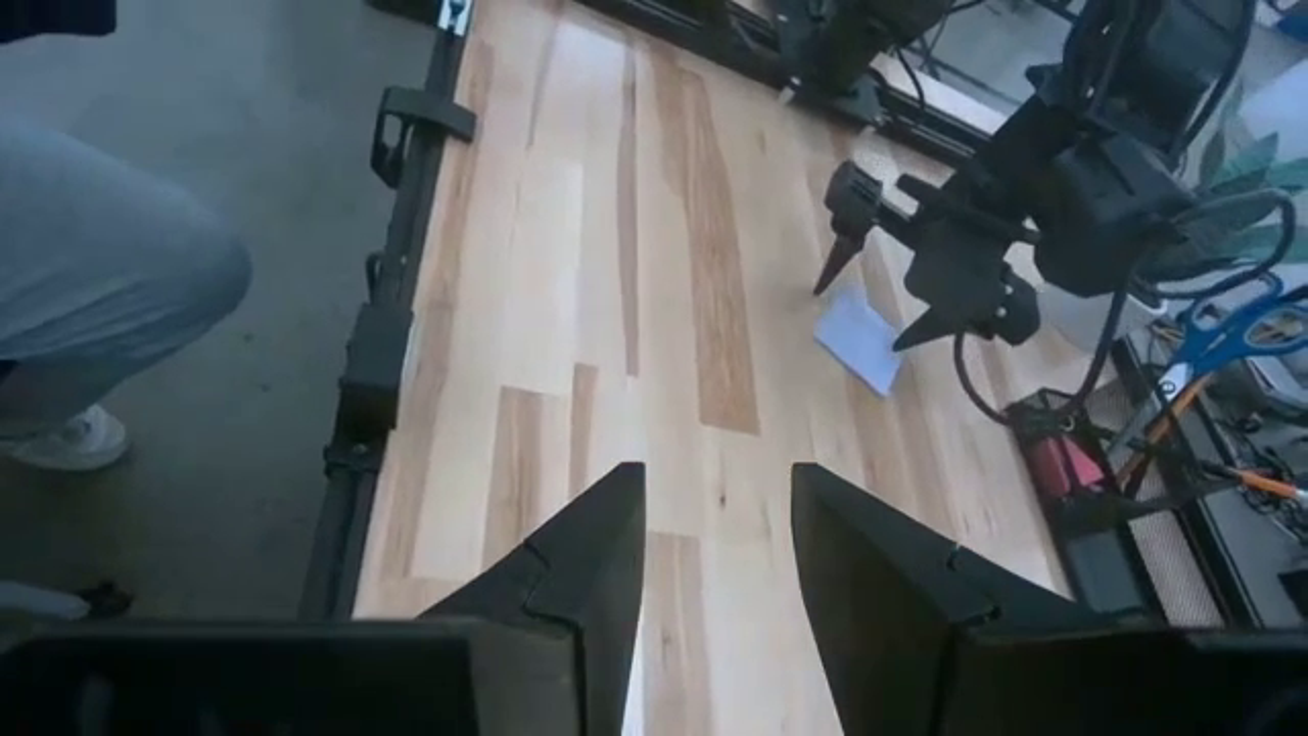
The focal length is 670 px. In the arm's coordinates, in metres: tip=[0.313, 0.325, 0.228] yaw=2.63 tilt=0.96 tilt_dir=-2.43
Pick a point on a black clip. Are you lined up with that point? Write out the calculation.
Black clip: pixel (411, 105)
Where the gripper would land, going straight down: (445, 649)
Error right in the picture ≈ -0.075 m
Error up in the picture ≈ 0.333 m
Picture right, in the arm's axes = (cos(yaw), sin(yaw)) = (cos(2.63), sin(2.63)) = (-0.872, 0.490)
Picture up, in the arm's axes = (-sin(yaw), cos(yaw)) = (-0.490, -0.872)
Move = error right · picture right + error up · picture up = -0.075 · (-0.872, 0.490) + 0.333 · (-0.490, -0.872) = (-0.098, -0.327) m
New position = tip + move = (0.313, 0.325) + (-0.098, -0.327) = (0.215, -0.002) m
Distance to move = √((-0.098)² + (-0.327)²) = 0.341 m
Lined up (within 0.02 m)? 0.341 ≥ 0.02, so no
